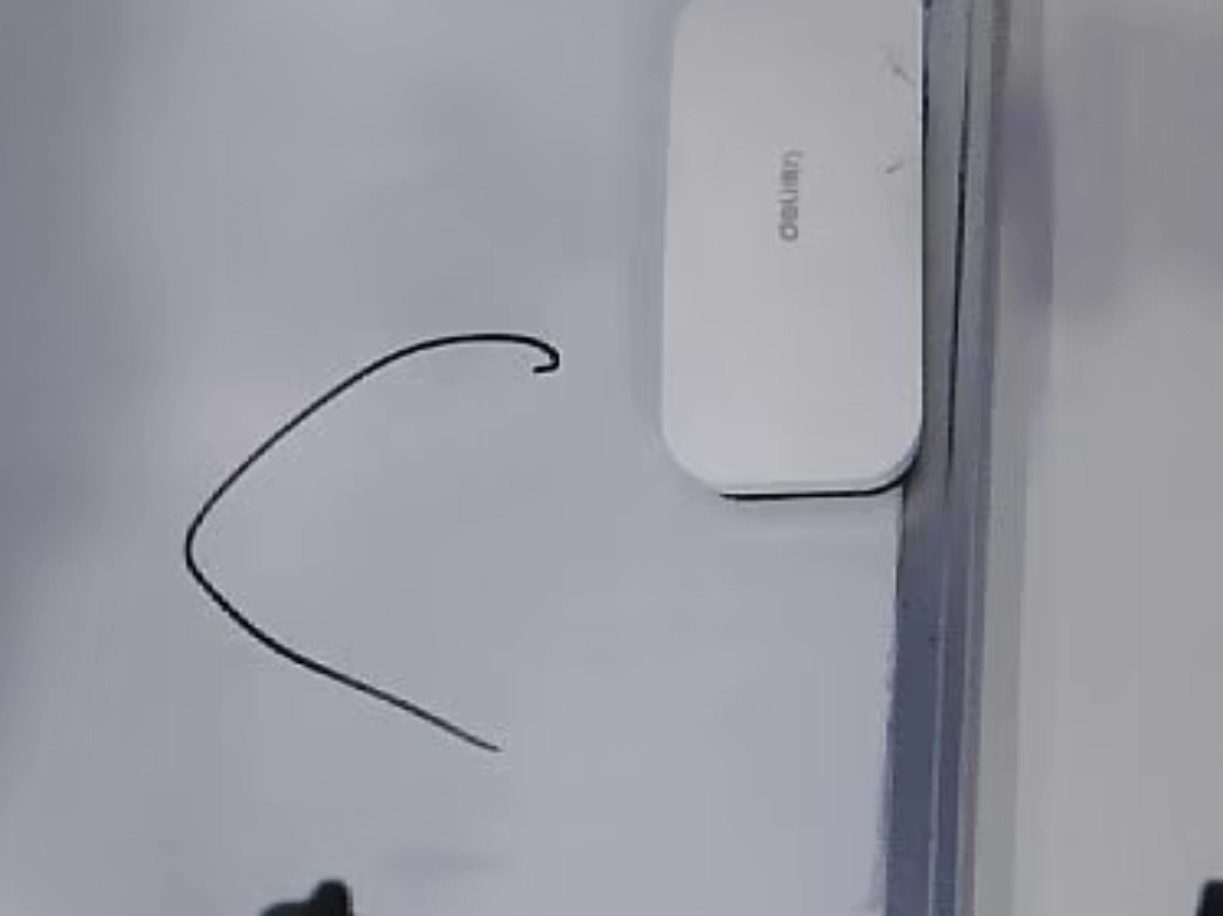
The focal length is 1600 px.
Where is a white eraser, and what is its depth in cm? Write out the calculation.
Location: (796, 70)
Opposite edges: (670, 233), (922, 236)
Size in pixels = √((922 − 670)² + (236 − 233)²) = 252 px
Real size ≈ 5.9 cm
Distance from the camera = focal length × real size ÷ size in pixels = 1600 × 5.9 ÷ 252 = 37.5 cm
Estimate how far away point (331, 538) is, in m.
0.409
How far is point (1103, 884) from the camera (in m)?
0.373
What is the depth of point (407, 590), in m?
0.403
